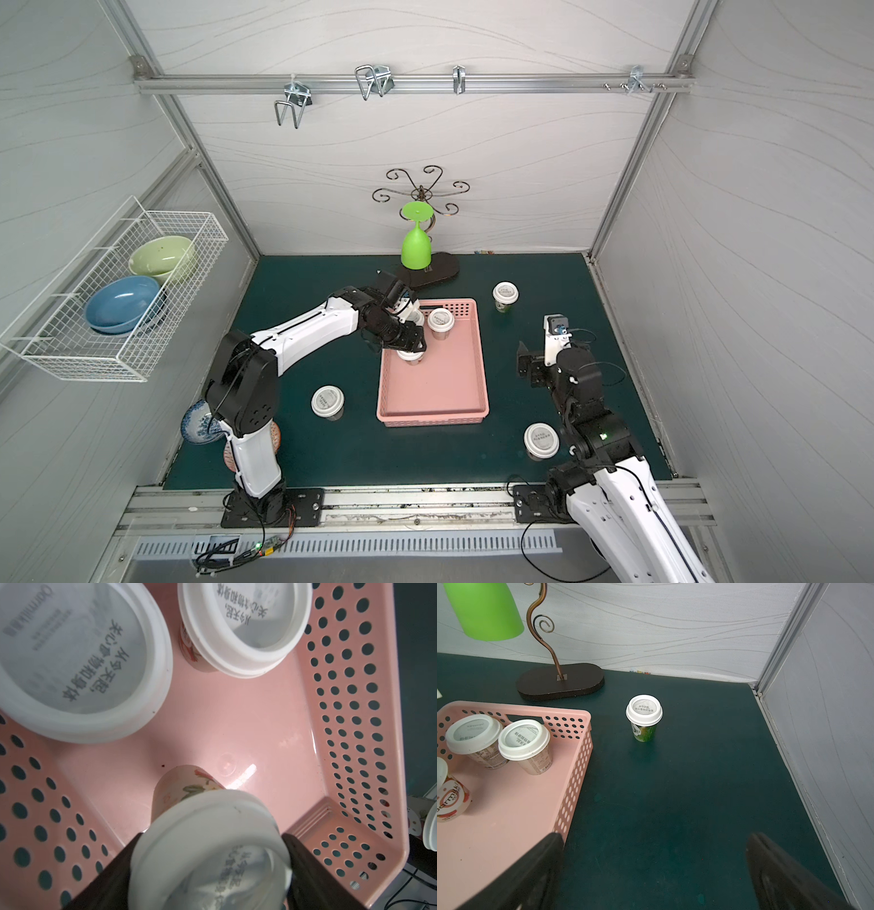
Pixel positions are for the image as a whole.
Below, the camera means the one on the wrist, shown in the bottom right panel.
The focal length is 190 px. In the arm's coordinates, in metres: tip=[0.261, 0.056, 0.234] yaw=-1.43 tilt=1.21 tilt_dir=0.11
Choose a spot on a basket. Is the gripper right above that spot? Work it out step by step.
Basket: pixel (515, 707)
Spot straight below the gripper: (638, 896)
Gap right in the picture ≈ -0.237 m
Gap up in the picture ≈ 0.241 m
Picture right, in the arm's axes = (cos(yaw), sin(yaw)) = (cos(-1.43), sin(-1.43)) = (0.140, -0.990)
Picture up, in the arm's axes = (-sin(yaw), cos(yaw)) = (0.990, 0.140)
Move = gap right × picture right + gap up × picture up = -0.237 × (0.140, -0.990) + 0.241 × (0.990, 0.140) = (0.205, 0.268) m
Target = tip + move = (0.261, 0.056) + (0.205, 0.268) = (0.466, 0.324) m
Length of the move = √(0.205² + 0.268²) = 0.337 m
Lined up (within 0.02 m)? 0.337 ≥ 0.02, so no
